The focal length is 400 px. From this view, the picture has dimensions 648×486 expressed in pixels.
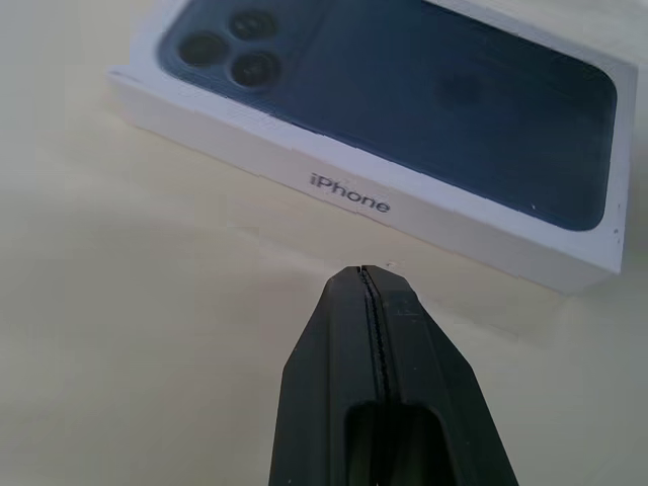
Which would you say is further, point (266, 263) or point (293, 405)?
point (266, 263)

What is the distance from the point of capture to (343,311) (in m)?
0.071

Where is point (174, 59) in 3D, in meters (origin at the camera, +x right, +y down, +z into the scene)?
(-0.042, -0.052, 0.110)

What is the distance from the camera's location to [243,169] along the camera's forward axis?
0.125 metres

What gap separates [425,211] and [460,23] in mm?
67

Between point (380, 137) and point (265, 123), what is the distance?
0.031 metres

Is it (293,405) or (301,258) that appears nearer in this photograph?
(293,405)

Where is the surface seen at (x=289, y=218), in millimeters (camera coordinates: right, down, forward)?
(-11, -8, 122)

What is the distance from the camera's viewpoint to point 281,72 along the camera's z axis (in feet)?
0.368

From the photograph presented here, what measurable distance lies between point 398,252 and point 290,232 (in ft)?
0.110

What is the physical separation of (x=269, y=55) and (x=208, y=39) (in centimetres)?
1.8

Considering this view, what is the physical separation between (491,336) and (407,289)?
5.3 cm

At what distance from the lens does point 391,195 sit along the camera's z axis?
10.9 cm

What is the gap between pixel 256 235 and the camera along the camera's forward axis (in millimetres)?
118

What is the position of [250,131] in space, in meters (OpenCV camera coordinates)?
(-0.020, -0.031, 0.107)

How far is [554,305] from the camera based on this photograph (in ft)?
0.405

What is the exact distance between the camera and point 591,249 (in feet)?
0.345

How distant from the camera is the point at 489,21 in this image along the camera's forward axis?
0.129 m

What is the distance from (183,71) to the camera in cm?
10.9

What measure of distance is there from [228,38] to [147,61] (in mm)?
23

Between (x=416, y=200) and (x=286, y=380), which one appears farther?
(x=416, y=200)
